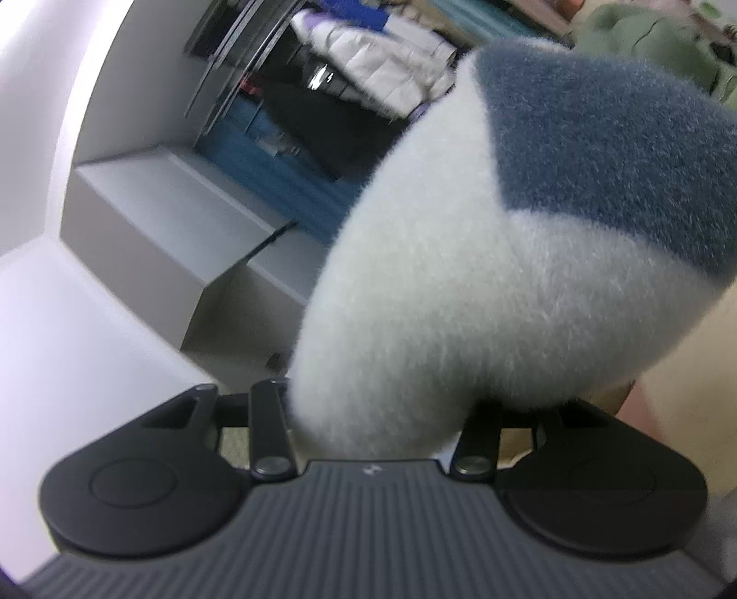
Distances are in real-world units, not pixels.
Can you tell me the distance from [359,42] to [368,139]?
388 millimetres

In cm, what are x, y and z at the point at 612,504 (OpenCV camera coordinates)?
(3.8, 3.5, 3.6)

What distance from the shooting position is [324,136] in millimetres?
1171

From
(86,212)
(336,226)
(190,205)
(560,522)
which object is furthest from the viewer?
(336,226)

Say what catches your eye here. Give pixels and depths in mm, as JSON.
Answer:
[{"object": "grey ledge", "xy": [175, 217], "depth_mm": 1430}]

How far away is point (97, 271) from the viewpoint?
1.326 metres

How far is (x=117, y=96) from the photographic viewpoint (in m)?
1.214

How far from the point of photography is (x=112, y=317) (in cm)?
137.4

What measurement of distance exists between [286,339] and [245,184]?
1.141 meters

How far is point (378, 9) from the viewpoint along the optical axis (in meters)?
0.915

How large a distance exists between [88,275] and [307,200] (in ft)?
4.776

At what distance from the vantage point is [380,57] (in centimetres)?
99.7

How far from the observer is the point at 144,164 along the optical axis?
5.060 ft

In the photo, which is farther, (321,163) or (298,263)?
(298,263)

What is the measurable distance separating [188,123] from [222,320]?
1412 mm

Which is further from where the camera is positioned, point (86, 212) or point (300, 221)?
point (300, 221)

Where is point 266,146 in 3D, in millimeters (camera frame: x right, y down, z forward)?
(-580, -739, 1651)

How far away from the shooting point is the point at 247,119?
197.5 centimetres
